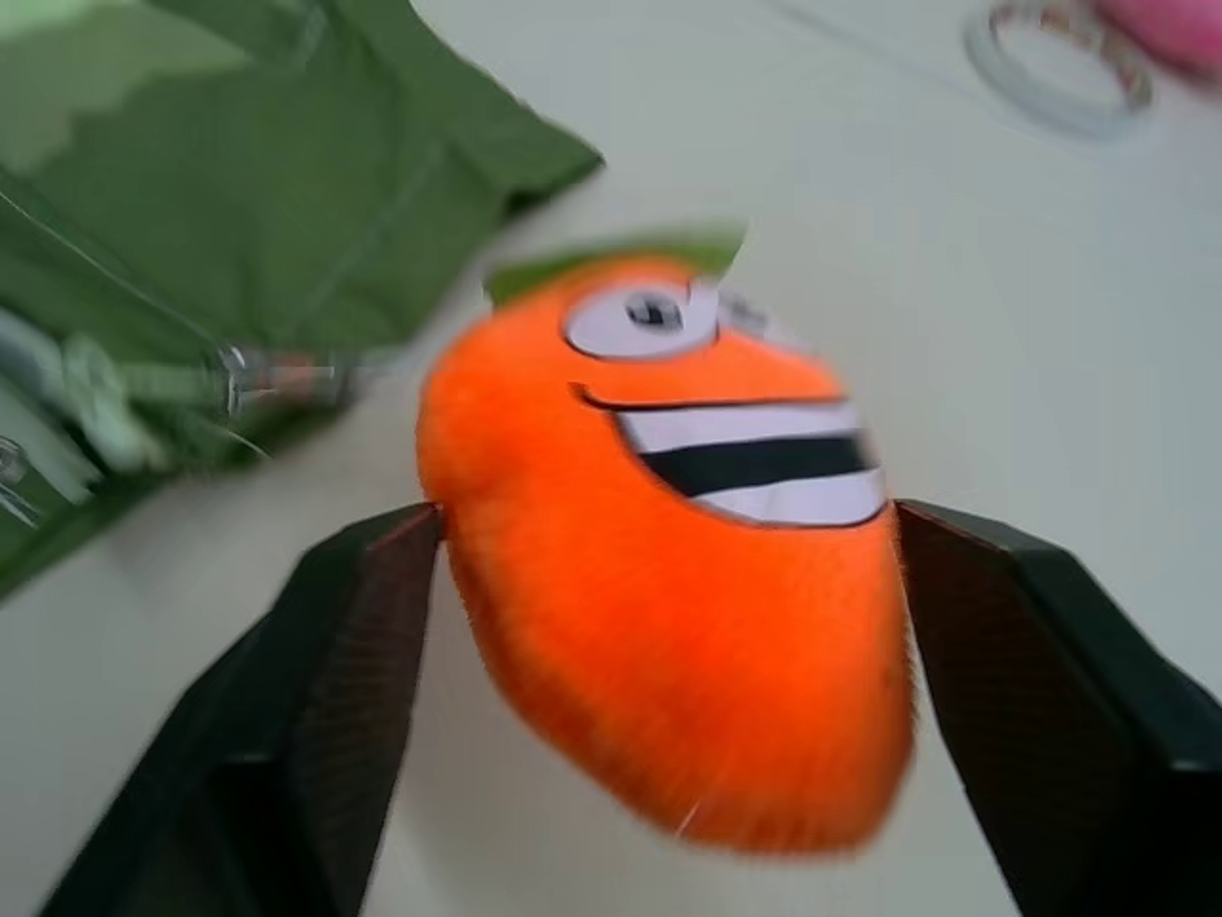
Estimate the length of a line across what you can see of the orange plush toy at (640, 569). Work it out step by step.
True size ≈ 5.7 cm
Edge pixels: (472, 627), (884, 487)
Size in the image = √((884 − 472)² + (627 − 487)²) = 435 px
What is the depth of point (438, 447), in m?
0.11
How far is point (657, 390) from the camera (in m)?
0.10
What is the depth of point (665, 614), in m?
0.08
